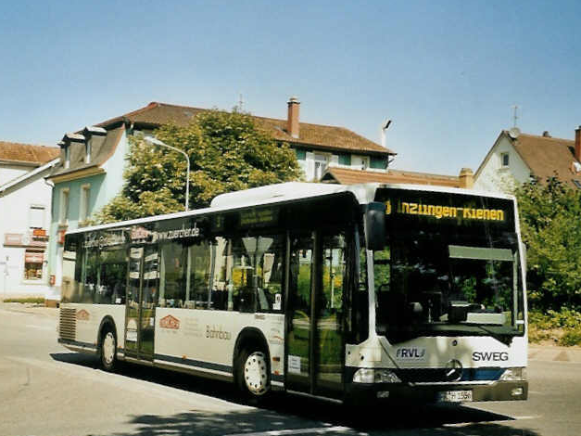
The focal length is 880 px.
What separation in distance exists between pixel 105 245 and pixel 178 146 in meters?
21.2

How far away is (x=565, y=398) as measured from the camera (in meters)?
13.6

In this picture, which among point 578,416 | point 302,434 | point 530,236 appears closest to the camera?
point 302,434

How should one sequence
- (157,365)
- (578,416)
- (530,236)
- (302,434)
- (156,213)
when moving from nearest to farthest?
(302,434)
(578,416)
(157,365)
(530,236)
(156,213)

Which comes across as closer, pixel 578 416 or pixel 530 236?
pixel 578 416

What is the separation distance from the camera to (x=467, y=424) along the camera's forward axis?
10.5 m

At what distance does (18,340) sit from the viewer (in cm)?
2402

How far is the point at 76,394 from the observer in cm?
1257

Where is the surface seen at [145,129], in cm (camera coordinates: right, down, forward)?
(-795, -487, 4824)

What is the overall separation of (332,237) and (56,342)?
1552 cm

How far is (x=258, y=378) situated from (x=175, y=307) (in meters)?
2.90

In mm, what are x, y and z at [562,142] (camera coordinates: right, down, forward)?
(20019, -5566, 64894)

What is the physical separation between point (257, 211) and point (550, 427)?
4.77m

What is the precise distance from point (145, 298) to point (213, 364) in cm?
281

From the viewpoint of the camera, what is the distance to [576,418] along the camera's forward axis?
11121mm

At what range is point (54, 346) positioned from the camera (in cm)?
2264

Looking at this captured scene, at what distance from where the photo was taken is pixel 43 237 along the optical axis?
5678 centimetres

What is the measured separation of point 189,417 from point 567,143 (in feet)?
195

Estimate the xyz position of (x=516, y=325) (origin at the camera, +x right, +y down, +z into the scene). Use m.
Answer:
(2.70, 1.28, 10.49)

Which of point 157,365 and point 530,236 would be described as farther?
point 530,236

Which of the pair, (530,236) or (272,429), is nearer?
(272,429)

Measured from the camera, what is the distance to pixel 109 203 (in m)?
39.9

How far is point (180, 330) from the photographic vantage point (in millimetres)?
14018
